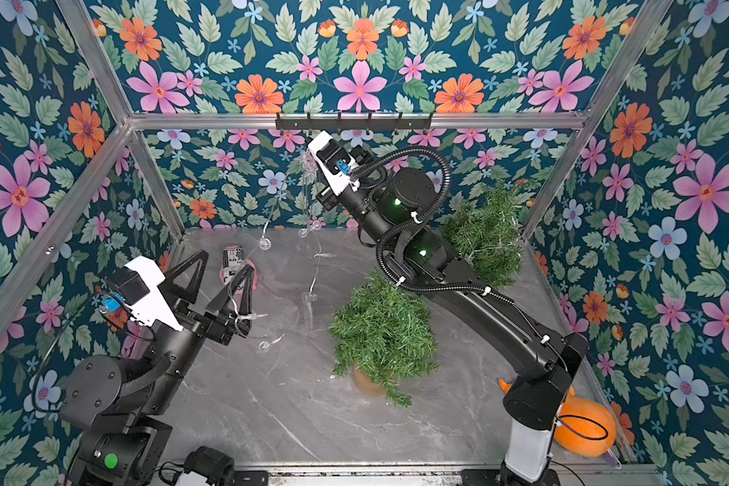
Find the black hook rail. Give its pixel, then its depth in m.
(308, 125), 0.933 m
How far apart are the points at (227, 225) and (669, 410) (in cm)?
124.9
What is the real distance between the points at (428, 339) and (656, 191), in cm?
60.5
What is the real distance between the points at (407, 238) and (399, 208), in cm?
4.6
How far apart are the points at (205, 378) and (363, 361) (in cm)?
45.5
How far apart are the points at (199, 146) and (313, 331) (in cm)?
60.4
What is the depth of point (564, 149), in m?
1.026
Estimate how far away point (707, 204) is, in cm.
66.9
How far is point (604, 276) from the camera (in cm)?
93.1
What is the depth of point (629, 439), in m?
0.854
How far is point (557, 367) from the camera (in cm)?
44.9
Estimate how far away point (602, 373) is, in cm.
93.7
